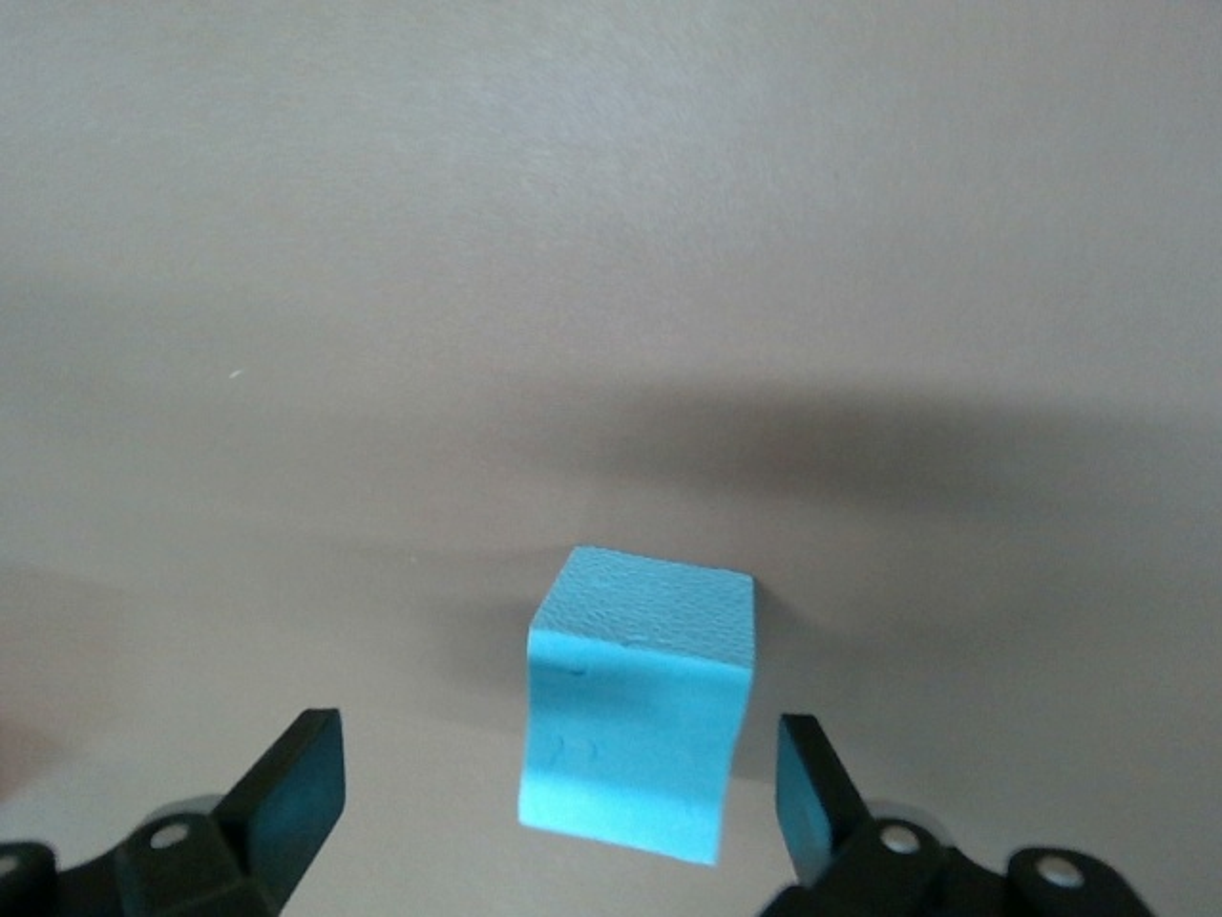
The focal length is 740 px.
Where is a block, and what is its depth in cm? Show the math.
Pixel: (642, 640)
Endpoints: (603, 840), (659, 561)
Size in pixels = sqrt((659 - 603)^2 + (840 - 561)^2) = 285 px
True size: about 8.4 cm
Distance = focal length * true size / size in pixels = 740 * 8.4 / 285 = 21.8 cm
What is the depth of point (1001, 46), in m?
0.195
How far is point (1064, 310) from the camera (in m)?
0.209
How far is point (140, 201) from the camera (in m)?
0.241
